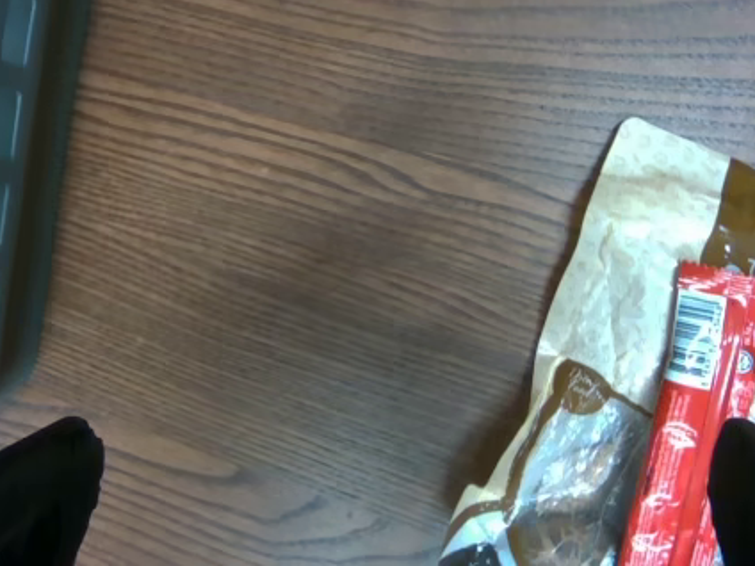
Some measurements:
If the red stick pack at pixel [727, 301] were pushed farther away from the gripper in the camera view, which side of the gripper would it end up on, left or right? -> right
Which answer, right or left, is the mistaken side of the gripper where the red stick pack at pixel [727, 301] sits in the camera view? -> left
